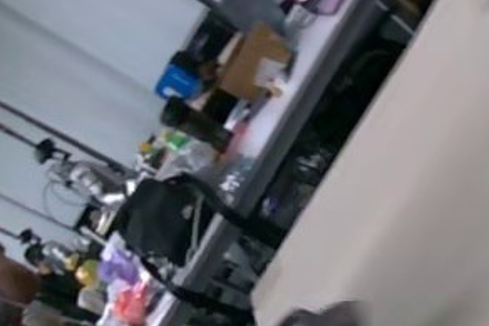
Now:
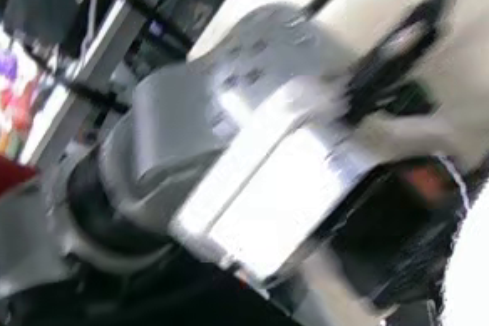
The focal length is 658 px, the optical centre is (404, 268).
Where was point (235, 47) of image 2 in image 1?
out of view
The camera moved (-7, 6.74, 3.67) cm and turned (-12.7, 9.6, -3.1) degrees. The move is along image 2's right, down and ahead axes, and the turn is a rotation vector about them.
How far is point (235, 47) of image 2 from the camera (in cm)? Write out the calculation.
Match in image 1: out of view, so can't triangulate
Depth by eye ≈ 24.7 cm
